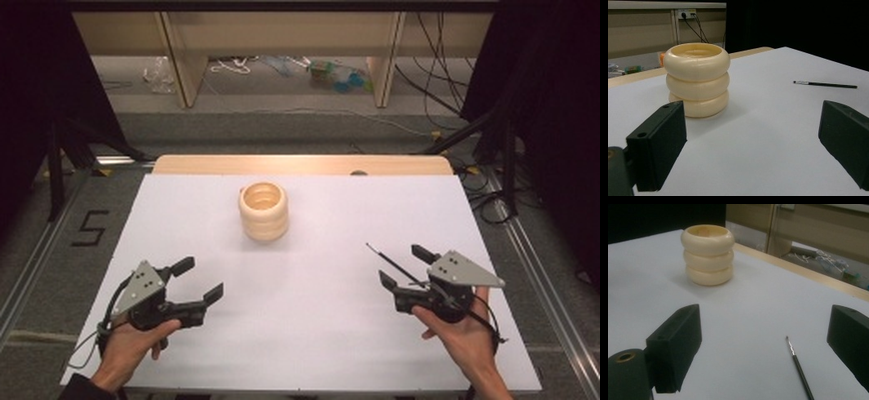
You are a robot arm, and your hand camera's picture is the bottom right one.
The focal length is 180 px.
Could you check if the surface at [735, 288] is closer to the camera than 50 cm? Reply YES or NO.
YES.
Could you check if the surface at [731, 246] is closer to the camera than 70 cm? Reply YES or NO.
YES.
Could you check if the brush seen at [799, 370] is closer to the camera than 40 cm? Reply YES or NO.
YES.
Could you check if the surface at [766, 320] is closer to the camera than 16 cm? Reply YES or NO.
NO.
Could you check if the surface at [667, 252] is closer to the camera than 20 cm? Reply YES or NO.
NO.
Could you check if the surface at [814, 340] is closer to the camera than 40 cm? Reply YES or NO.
YES.
